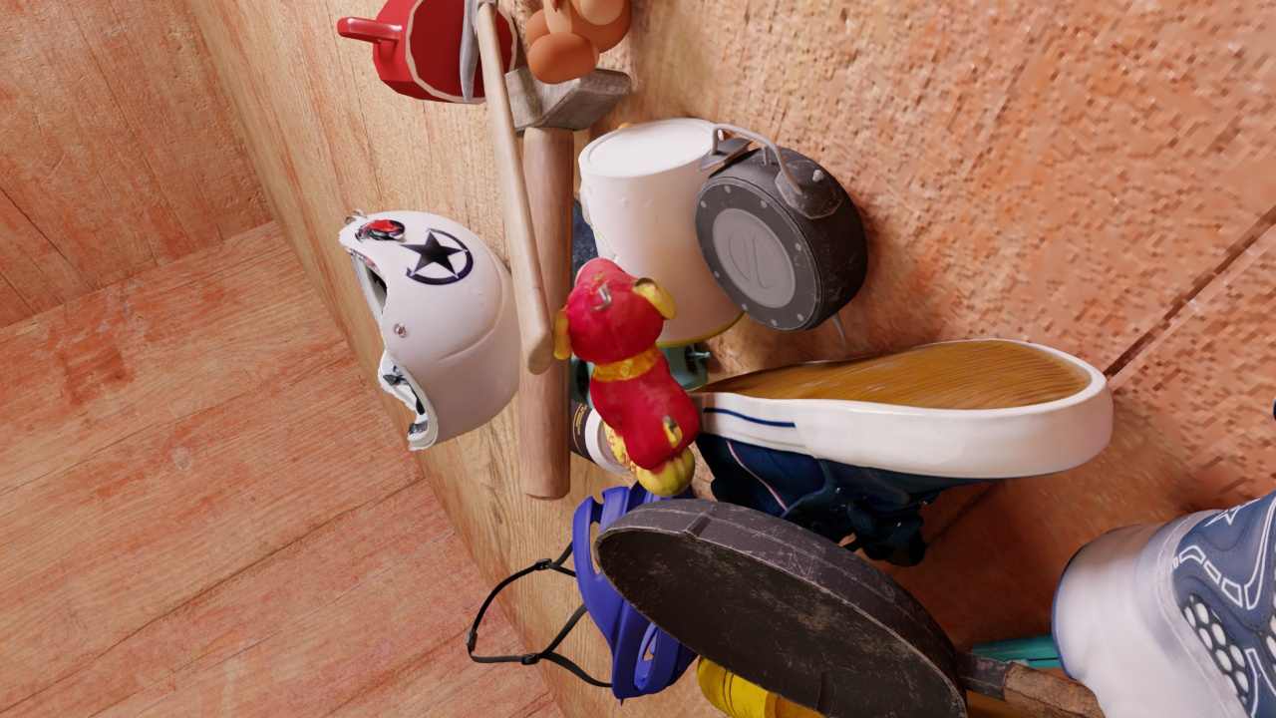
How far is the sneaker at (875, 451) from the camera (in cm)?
43.9
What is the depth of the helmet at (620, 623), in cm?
80.2
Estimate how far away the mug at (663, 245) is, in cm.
52.1
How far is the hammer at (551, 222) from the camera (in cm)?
62.7
